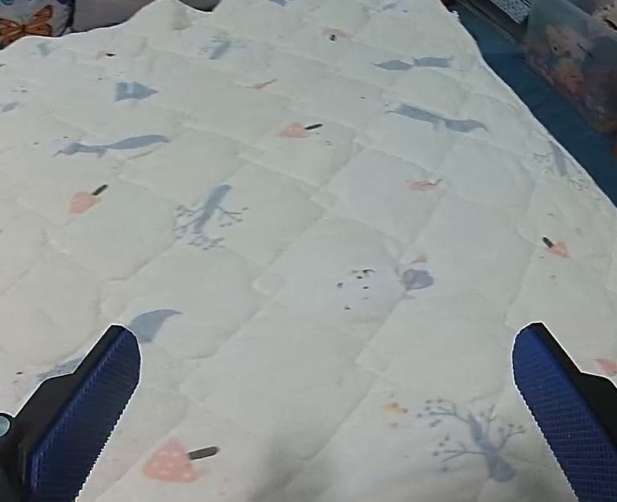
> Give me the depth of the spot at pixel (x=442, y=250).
Close to 293 millimeters.
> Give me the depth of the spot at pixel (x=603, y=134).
Close to 888 millimeters.
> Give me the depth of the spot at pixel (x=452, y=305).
Close to 266 millimeters.
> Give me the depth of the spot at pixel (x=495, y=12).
Close to 1241 millimeters.
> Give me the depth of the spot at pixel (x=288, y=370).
Close to 240 millimeters.
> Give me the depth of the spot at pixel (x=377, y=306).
Close to 266 millimeters.
